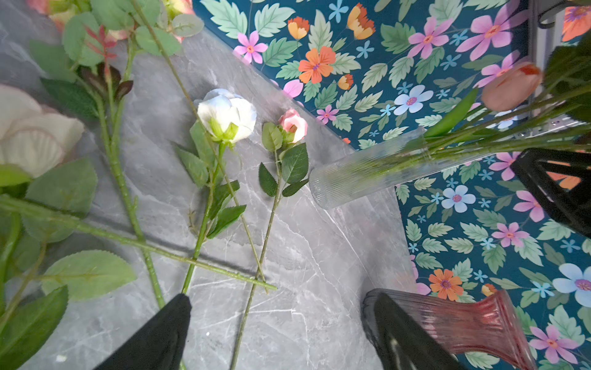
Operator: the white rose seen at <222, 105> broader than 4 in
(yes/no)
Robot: No
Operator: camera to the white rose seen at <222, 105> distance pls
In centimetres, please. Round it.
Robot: The white rose seen at <222, 105> sits about 25 cm away.
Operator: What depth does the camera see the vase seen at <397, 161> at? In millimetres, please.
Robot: That's 323 mm.
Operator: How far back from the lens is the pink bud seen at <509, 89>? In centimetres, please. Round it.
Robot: 19 cm, roughly.
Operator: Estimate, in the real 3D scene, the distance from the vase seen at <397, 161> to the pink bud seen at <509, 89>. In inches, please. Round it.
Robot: Straight line: 6 in.
